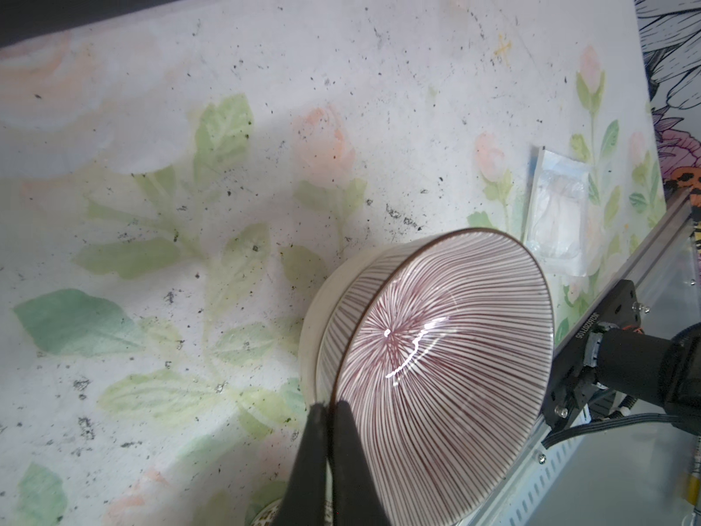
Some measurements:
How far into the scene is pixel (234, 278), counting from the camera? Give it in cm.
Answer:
17.2 centimetres.
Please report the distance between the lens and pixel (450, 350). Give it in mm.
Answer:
161 millimetres.
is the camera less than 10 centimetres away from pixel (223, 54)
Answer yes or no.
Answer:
No.
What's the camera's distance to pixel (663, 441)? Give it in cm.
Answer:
49.6 centimetres.
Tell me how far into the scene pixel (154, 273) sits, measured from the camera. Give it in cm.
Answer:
15.2 centimetres.
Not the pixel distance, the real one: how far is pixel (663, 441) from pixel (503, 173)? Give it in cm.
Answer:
52.2 centimetres.
